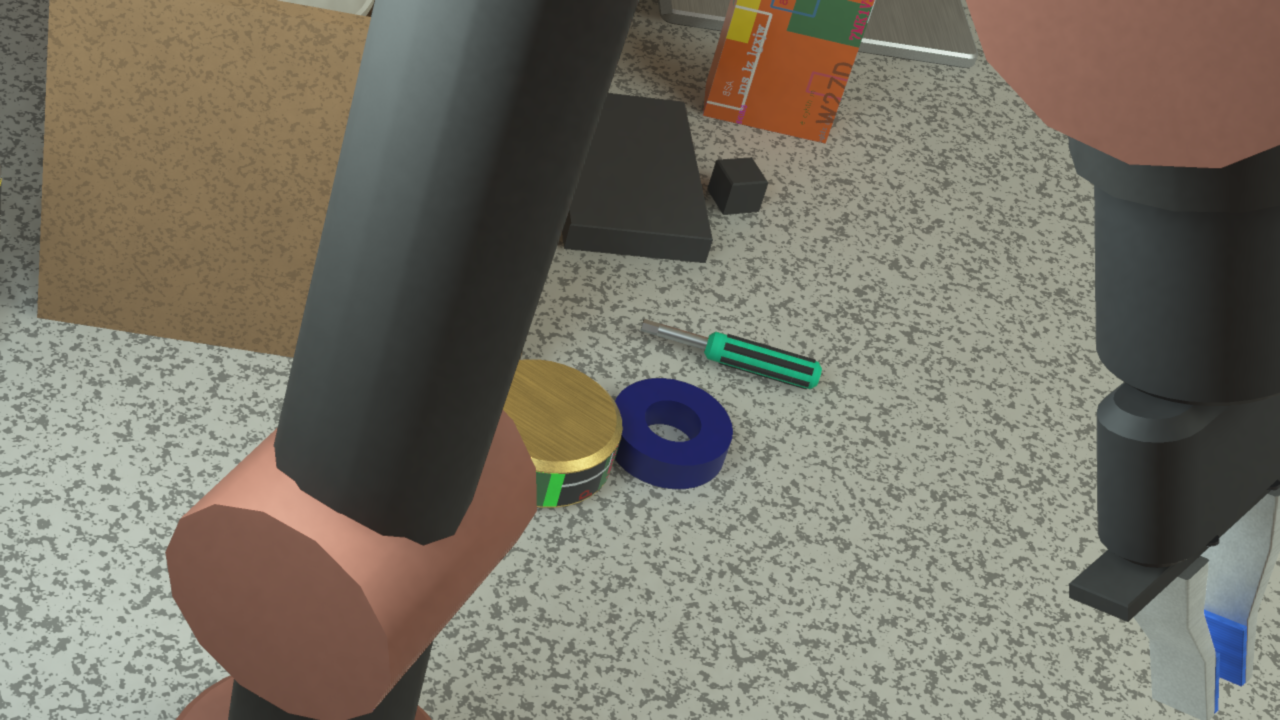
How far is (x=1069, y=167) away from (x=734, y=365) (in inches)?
14.62

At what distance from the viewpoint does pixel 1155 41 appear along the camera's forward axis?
0.495m

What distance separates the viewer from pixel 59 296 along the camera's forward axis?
111.6 cm

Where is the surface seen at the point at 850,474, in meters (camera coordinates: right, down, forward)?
(0.119, 0.065, 1.177)

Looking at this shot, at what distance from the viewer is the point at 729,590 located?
109.2 centimetres

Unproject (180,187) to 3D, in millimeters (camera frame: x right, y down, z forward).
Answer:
(-235, -88, 1068)

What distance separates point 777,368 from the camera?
3.972ft

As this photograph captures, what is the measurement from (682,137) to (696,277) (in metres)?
0.116

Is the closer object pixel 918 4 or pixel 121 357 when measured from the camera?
pixel 121 357

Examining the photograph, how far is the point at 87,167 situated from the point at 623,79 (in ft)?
1.496

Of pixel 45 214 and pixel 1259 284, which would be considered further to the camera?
pixel 45 214

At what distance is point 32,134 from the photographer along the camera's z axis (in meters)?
1.237

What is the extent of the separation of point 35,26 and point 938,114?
24.06 inches

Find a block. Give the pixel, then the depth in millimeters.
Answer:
(737, 186), 1313 millimeters

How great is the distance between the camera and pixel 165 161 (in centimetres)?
105.6

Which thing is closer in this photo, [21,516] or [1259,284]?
[1259,284]

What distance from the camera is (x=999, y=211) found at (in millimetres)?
1399

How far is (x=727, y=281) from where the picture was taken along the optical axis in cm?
128.0

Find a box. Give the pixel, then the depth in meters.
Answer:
(640, 185), 1.298 meters
